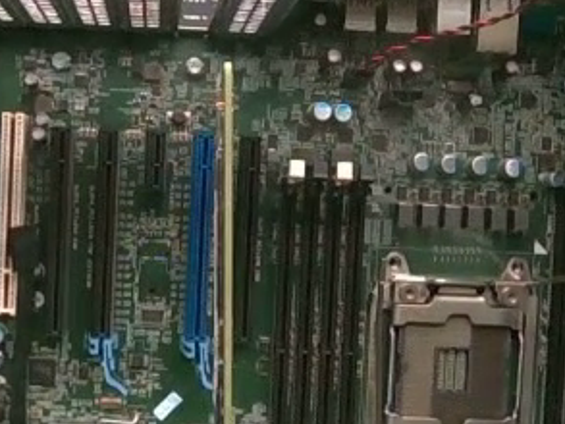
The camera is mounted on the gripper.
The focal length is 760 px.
How far does the spot at pixel 562,2 lie from the point of view of this shot in mm? Reply in plain English.
Answer: The camera sees the spot at pixel 562,2 at a depth of 339 millimetres.
What's the distance from my viewpoint to the spot at pixel 322,353 in mm? Reply in plain English.
Answer: Along the camera's viewing axis, the spot at pixel 322,353 is 342 millimetres out.
Distance from the spot at pixel 99,209 to the spot at pixel 161,89 in mm? Reply in plain English.
Answer: As the crow flies, the spot at pixel 161,89 to the spot at pixel 99,209 is 59 millimetres.
Quick one: the spot at pixel 380,405 or the spot at pixel 12,232, which is farther out from the camera? Reply in plain English.
Answer: Measured from the camera, the farther of the spot at pixel 12,232 and the spot at pixel 380,405 is the spot at pixel 380,405.
Please tell me the depth of the spot at pixel 161,89 as seen from the camera. Answer in mm. Reply in plain English.
Answer: Relative to the camera, the spot at pixel 161,89 sits at a depth of 331 millimetres.
Please determine how far apart the spot at pixel 12,232 and the spot at pixel 342,216 are. Answer in mm. Reply in plain English.
Answer: In the real scene, the spot at pixel 12,232 and the spot at pixel 342,216 are separated by 143 millimetres, point to point.
Report the depth value at the spot at pixel 342,216. Answer in mm. Reply in plain English.
Answer: In camera coordinates, the spot at pixel 342,216 has a depth of 343 millimetres.
What's the range from the camera to the spot at pixel 99,209 in mm? Reply in plain English.
Answer: The z-distance from the camera to the spot at pixel 99,209 is 323 millimetres.
